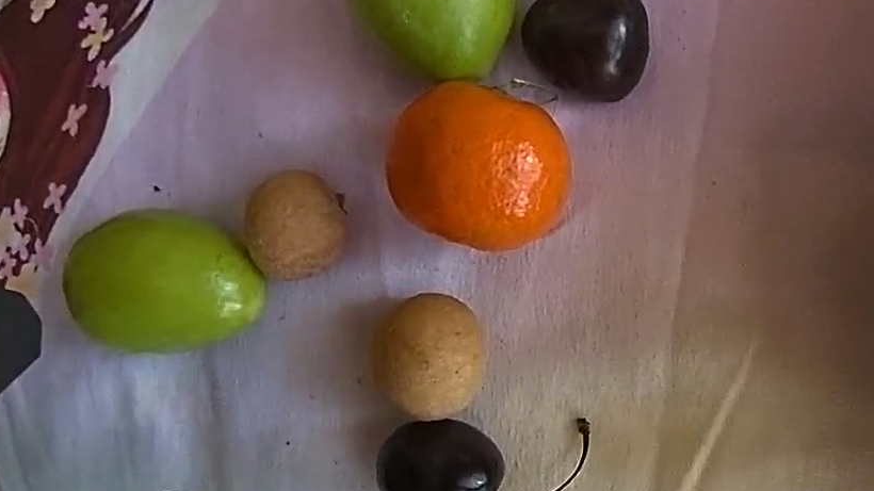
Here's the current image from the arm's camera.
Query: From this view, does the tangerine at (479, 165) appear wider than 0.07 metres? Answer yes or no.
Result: No.
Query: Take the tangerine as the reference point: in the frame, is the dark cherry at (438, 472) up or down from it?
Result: Down.
